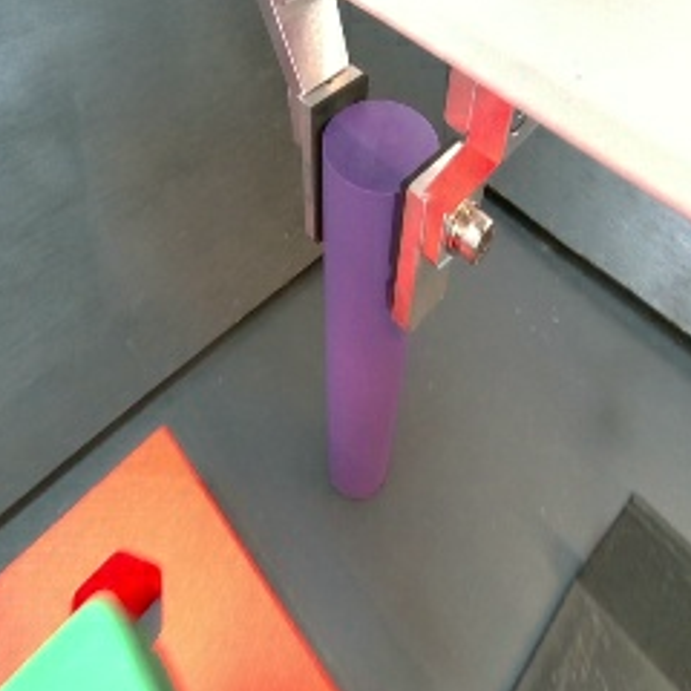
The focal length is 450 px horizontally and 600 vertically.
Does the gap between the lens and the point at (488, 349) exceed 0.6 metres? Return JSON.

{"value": false}

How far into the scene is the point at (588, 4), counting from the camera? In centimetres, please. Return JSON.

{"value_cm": 6}

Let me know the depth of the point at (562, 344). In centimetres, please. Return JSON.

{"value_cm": 29}

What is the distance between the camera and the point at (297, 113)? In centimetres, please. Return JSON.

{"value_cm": 14}

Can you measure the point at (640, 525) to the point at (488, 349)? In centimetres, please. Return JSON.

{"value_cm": 11}

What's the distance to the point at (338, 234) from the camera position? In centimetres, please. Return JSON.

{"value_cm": 14}

